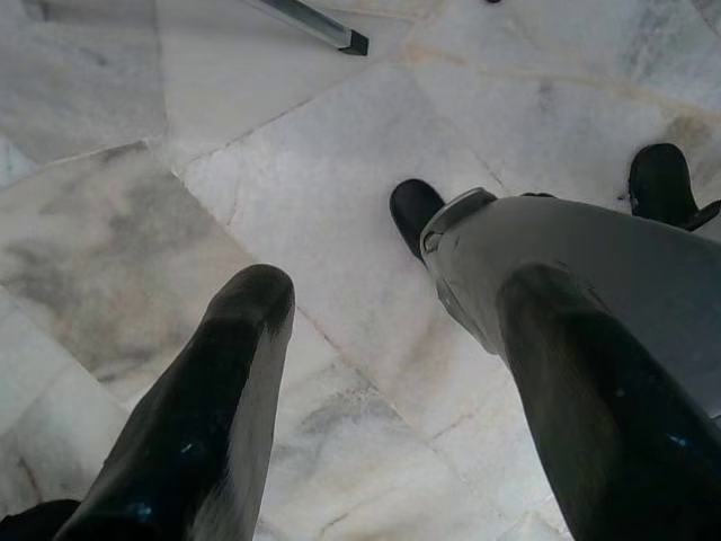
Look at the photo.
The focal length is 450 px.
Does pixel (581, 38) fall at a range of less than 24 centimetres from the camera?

no

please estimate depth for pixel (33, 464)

It's 66.4 centimetres away.

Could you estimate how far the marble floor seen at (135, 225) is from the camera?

That's 59.8 centimetres.

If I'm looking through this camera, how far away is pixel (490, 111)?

Maybe 56.7 centimetres.

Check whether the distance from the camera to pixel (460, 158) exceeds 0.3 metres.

yes

